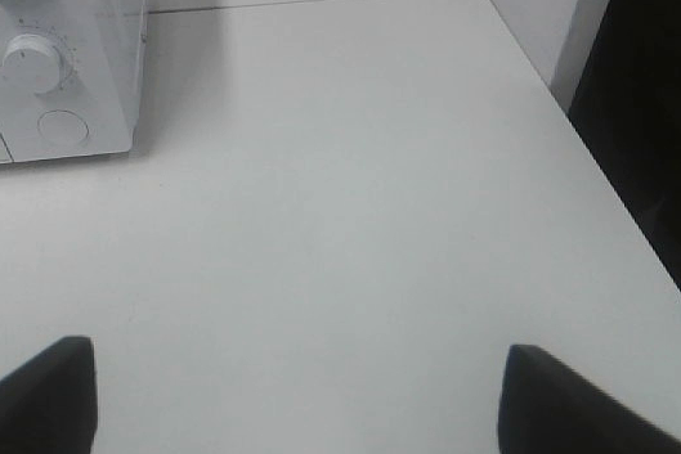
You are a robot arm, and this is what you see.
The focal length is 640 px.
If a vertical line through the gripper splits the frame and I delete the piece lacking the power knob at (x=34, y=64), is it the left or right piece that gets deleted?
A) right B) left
A)

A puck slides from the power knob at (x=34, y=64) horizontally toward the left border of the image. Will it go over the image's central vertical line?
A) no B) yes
A)

